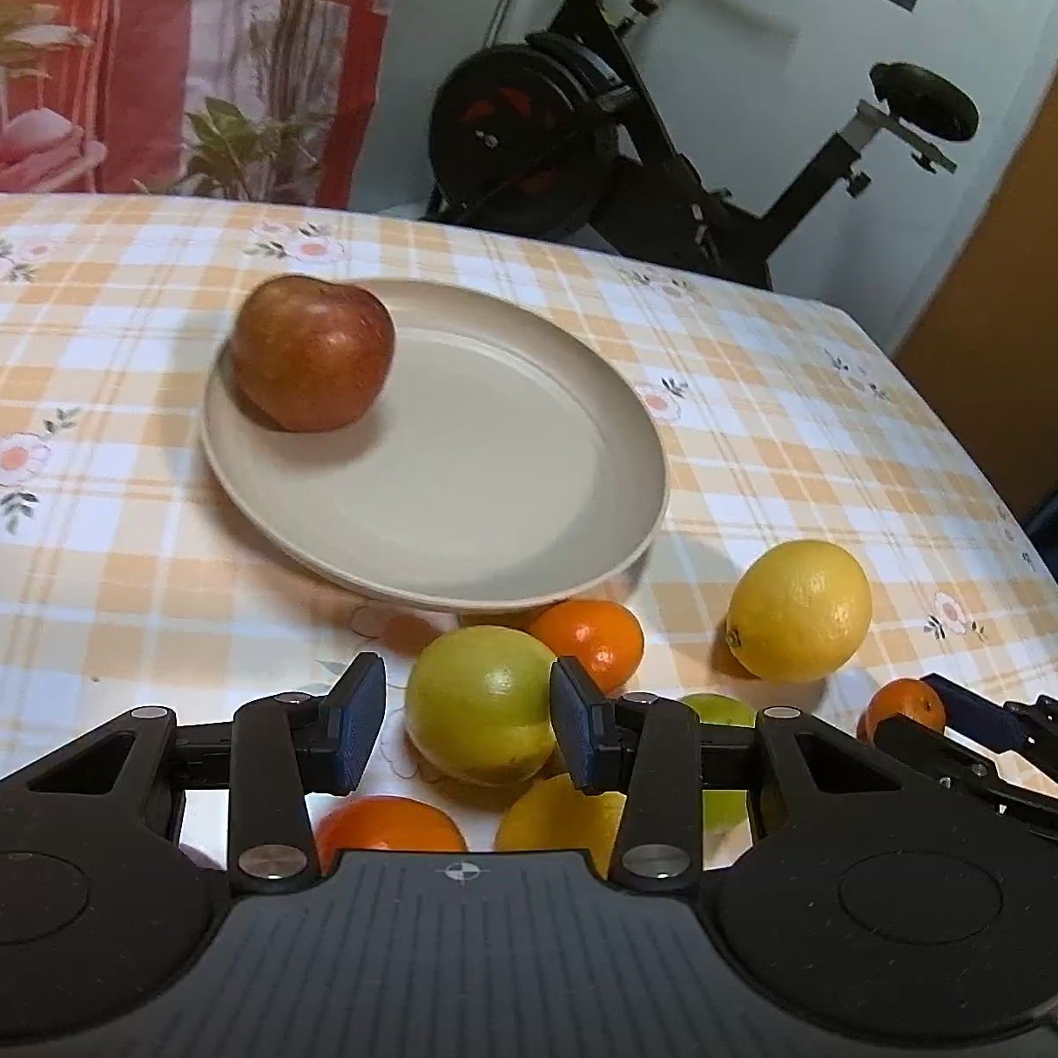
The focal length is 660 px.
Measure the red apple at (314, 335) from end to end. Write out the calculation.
Actual span ~ 6.0 cm
Edge pixels: (297, 431), (324, 281)
Span in pixels = sqrt((324 - 297)**2 + (431 - 281)**2) = 152 px
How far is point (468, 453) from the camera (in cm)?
28.2
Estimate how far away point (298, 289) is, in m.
0.234
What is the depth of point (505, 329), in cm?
33.0
